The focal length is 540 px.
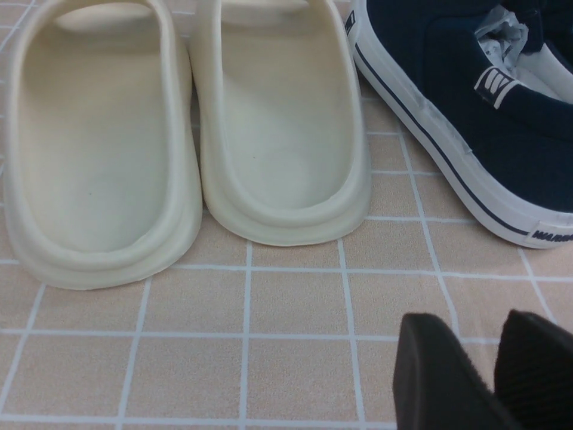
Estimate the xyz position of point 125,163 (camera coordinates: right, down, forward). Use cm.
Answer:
(-11.0, -3.5, 36.5)

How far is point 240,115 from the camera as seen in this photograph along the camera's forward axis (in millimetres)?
403

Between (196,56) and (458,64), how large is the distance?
184 millimetres

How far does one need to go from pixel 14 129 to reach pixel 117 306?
127 millimetres

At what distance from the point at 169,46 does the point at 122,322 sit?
18.3 centimetres

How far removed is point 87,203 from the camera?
0.34 m

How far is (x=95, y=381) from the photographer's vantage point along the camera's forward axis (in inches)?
10.70

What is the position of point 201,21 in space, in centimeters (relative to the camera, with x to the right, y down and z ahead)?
(-6.3, -14.3, 39.8)

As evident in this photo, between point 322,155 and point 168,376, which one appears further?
point 322,155

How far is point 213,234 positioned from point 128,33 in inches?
7.36

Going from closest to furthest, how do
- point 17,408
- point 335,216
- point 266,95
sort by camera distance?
point 17,408
point 335,216
point 266,95

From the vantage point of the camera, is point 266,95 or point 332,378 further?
point 266,95

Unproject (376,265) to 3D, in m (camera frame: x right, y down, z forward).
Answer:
(0.057, 0.032, 0.343)

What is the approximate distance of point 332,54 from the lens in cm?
40.8

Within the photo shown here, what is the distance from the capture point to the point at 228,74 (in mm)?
428

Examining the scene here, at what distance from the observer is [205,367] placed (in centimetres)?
28.3

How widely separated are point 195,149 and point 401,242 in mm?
161

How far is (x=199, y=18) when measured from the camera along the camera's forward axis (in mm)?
404

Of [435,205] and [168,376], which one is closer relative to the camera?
[168,376]

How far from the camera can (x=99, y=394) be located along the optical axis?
267mm

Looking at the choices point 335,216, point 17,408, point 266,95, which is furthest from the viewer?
point 266,95

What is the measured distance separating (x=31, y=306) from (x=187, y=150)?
0.14 metres

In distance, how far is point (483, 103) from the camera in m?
0.34
